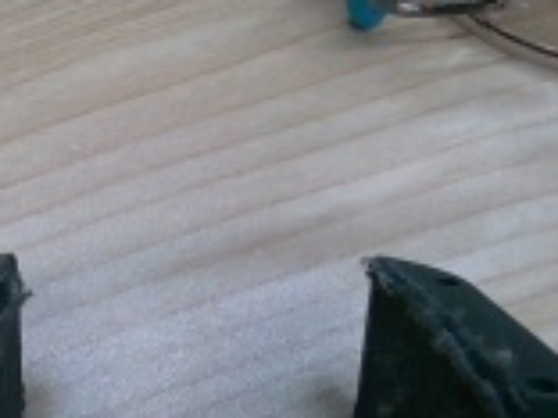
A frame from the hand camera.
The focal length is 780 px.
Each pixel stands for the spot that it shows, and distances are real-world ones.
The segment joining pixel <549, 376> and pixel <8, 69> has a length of 105 millimetres.
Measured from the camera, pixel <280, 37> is 152 millimetres away.
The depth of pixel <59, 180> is 125 millimetres.
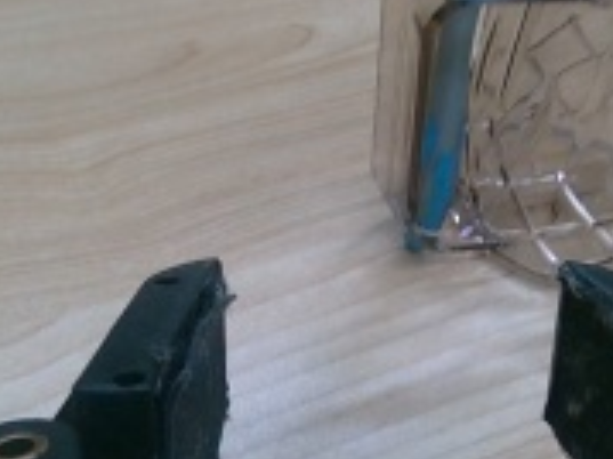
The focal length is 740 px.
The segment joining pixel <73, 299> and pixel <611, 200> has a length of 136 millimetres.
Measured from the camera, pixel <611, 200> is 183 millimetres away.
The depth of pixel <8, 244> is 196 millimetres.
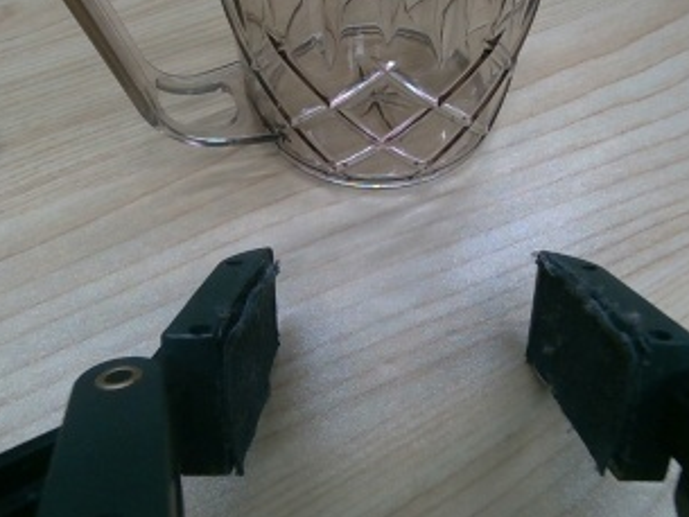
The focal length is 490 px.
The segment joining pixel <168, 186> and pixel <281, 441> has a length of 73 millimetres.
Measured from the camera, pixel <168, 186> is 130 millimetres away.
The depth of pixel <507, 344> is 106 millimetres.
